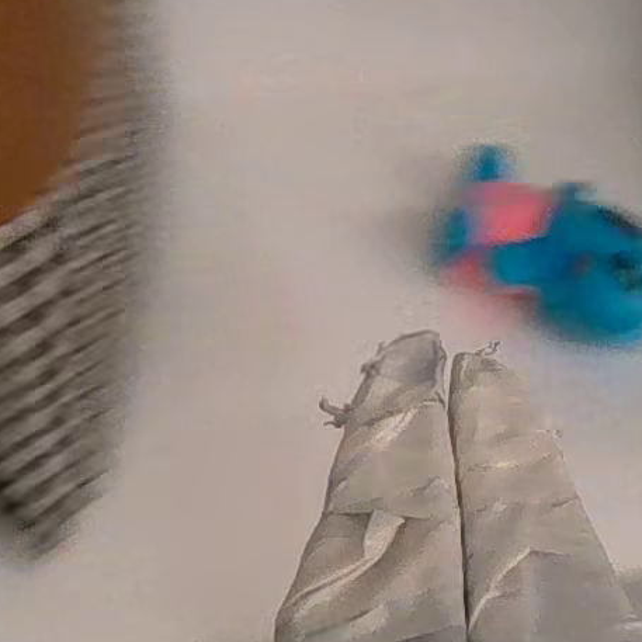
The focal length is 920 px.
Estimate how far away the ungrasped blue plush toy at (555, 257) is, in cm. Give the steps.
Real span: about 7.8 cm
Edge pixels: (537, 296), (588, 189)
Span in the image = sqrt((588 - 537)^2 + (296 - 189)^2) = 119 px
Distance = focal length * real span / span in the image = 920 * 7.8 / 119 = 60.3 cm
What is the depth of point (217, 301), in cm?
63.6
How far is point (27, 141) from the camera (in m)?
0.364
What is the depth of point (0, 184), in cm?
36.1
